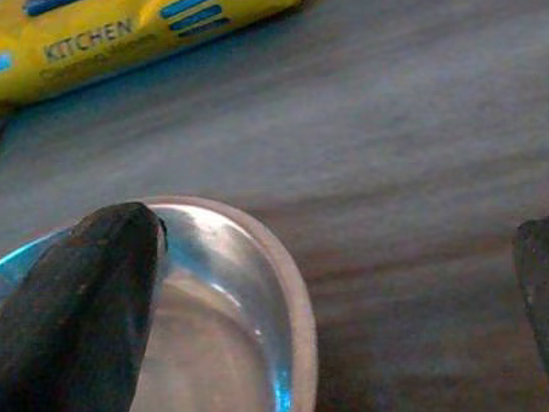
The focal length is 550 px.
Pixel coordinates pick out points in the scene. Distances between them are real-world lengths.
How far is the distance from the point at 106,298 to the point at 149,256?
0.74 inches

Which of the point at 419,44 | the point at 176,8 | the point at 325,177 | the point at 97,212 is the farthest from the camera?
the point at 176,8

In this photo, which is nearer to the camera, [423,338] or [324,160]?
[423,338]

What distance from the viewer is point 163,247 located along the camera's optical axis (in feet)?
0.347

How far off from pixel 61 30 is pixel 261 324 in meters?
0.251

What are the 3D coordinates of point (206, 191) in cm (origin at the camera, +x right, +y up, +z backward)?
(-2.7, 0.6, -22.0)

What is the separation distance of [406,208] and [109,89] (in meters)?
0.247

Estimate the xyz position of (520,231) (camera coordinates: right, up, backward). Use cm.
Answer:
(4.5, -0.5, -9.7)

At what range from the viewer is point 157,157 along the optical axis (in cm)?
26.1

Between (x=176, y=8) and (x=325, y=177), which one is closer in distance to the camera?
(x=325, y=177)

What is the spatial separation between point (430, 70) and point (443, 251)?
0.101 m

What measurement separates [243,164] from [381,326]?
107mm

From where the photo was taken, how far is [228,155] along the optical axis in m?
0.235

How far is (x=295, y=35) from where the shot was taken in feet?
0.976

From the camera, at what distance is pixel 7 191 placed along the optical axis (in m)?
0.302

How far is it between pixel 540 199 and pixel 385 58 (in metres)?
0.117

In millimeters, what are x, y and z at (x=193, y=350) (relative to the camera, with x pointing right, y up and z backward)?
(-23, -42, -156)

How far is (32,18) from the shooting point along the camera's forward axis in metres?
0.337

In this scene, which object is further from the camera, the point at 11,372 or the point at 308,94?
the point at 308,94

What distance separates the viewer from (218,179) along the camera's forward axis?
0.224 metres

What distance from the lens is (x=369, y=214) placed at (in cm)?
17.0

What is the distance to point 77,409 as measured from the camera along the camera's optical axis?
6.4 cm

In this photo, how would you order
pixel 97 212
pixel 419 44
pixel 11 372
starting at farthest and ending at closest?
pixel 419 44 > pixel 97 212 > pixel 11 372
